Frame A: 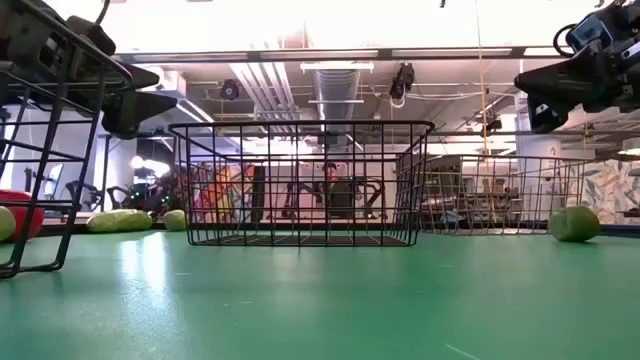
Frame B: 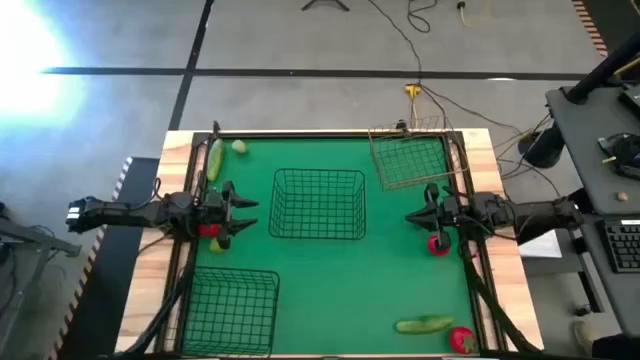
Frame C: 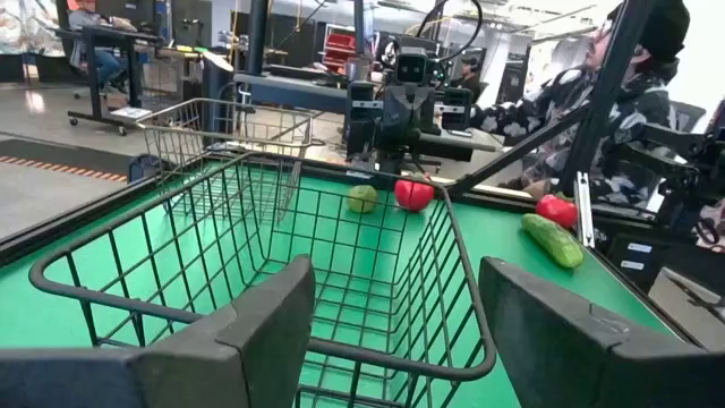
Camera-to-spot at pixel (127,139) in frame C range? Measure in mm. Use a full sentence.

The camera is separated from the spot at pixel (127,139) in frame C by 3606 mm.

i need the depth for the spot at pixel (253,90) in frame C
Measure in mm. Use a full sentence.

The depth of the spot at pixel (253,90) in frame C is 1085 mm.

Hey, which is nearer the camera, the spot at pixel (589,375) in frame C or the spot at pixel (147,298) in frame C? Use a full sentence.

Of the spot at pixel (589,375) in frame C and the spot at pixel (147,298) in frame C, nearest the camera position is the spot at pixel (589,375) in frame C.

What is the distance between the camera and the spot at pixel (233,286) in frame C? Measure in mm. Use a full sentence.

Measured from the camera, the spot at pixel (233,286) in frame C is 377 mm away.

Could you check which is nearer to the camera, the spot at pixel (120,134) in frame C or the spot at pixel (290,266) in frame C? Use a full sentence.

Weighing the spot at pixel (120,134) in frame C against the spot at pixel (290,266) in frame C for camera distance, the nearer is the spot at pixel (290,266) in frame C.

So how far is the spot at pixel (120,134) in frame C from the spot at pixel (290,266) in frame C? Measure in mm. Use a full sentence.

The segment joining the spot at pixel (120,134) in frame C and the spot at pixel (290,266) in frame C has a length of 4461 mm.

